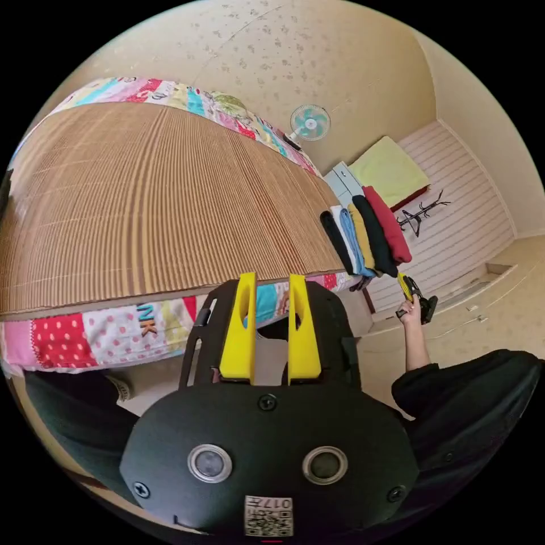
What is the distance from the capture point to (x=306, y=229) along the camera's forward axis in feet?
1.770

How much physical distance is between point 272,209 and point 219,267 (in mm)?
276

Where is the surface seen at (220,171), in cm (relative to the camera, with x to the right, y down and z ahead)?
(-15.1, -29.1, 36.2)

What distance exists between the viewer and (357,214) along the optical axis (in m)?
0.618

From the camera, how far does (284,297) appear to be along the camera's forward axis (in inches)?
12.74

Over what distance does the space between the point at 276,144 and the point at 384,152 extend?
1.698m

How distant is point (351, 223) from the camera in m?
0.637

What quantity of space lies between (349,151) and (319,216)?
1.823m

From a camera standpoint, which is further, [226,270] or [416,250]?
[416,250]

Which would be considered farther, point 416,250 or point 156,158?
point 416,250

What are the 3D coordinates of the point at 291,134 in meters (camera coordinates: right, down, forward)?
(0.141, -1.337, 1.123)

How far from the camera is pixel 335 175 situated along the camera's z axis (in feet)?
6.038

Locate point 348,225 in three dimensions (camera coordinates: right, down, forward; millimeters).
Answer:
(317, -233, 642)

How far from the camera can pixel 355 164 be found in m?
1.723

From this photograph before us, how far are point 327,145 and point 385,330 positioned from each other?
2220 mm

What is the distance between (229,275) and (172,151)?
1.179 ft

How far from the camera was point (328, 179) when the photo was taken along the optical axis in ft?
6.262

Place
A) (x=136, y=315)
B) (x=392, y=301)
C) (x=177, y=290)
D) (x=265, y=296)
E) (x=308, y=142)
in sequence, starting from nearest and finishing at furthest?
1. (x=136, y=315)
2. (x=177, y=290)
3. (x=265, y=296)
4. (x=308, y=142)
5. (x=392, y=301)

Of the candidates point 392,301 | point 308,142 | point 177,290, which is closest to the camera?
point 177,290

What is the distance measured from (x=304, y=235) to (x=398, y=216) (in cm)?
209.1

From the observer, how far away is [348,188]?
1.775m

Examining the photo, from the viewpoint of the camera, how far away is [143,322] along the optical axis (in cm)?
15.1

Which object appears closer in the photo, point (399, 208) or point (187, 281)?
point (187, 281)
